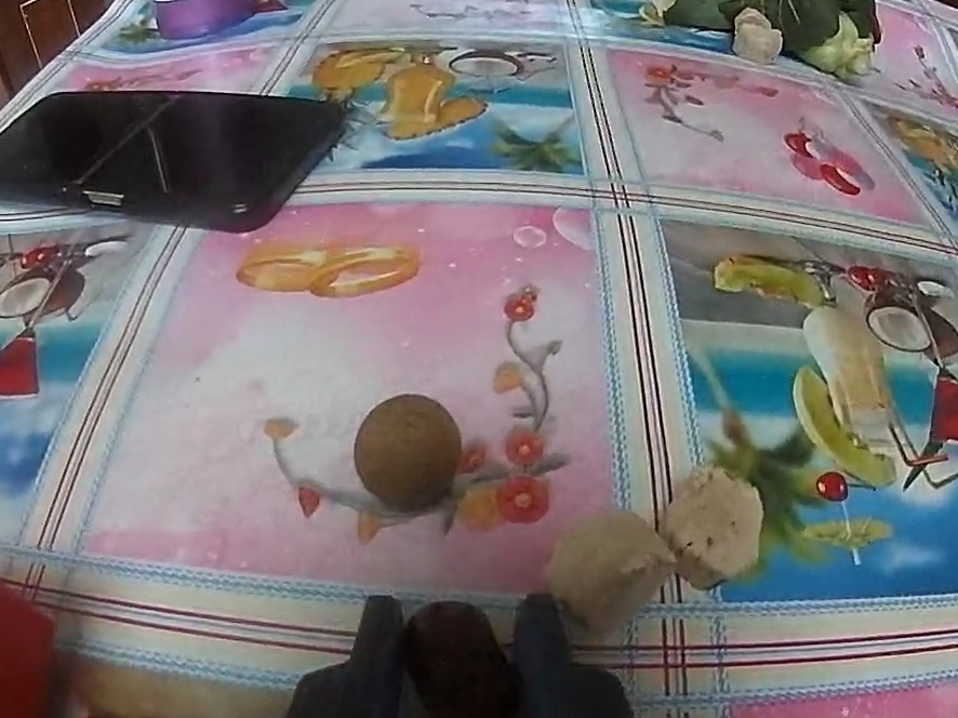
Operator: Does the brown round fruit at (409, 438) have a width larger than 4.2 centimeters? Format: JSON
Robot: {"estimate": false}
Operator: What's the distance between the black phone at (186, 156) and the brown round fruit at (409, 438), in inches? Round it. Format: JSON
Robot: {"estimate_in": 6}
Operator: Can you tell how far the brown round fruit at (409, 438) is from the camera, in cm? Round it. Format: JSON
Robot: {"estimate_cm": 13}
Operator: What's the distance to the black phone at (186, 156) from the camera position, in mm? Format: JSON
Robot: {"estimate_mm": 209}
